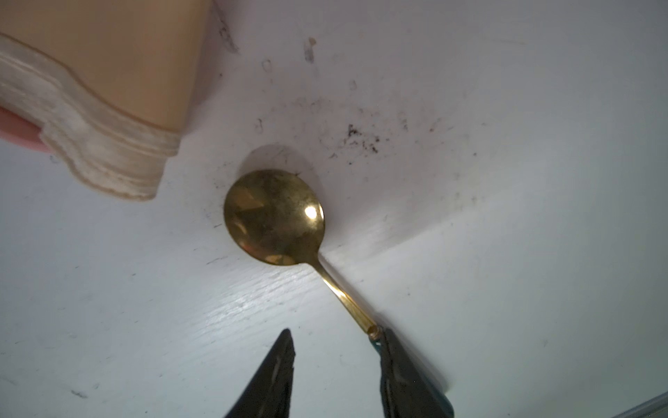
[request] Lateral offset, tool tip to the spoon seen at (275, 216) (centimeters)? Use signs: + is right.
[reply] -2.5
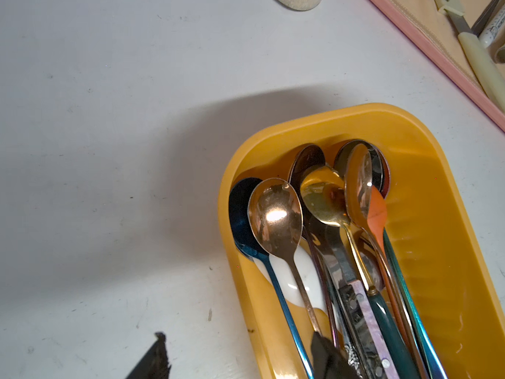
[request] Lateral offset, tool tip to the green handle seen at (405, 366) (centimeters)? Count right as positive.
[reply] +12.4
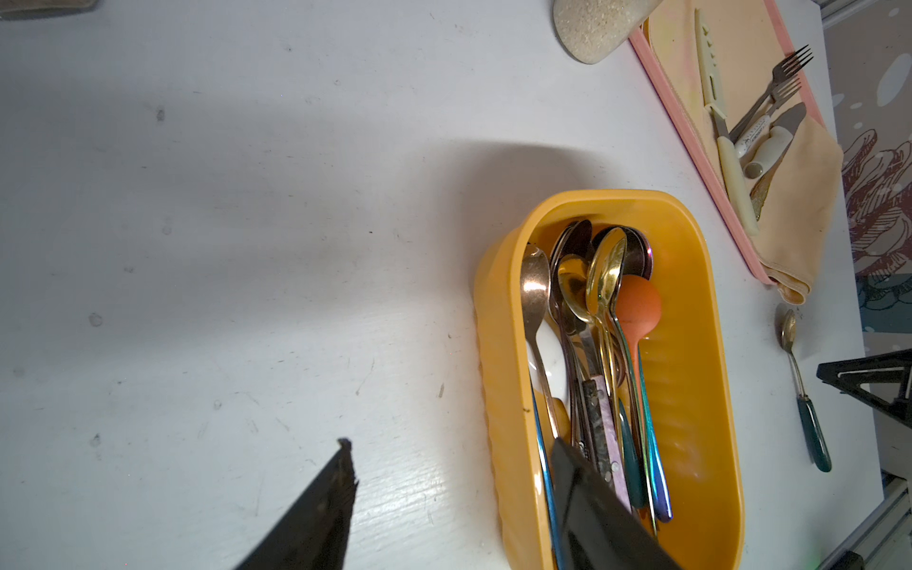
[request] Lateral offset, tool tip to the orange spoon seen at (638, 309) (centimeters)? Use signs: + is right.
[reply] +13.3
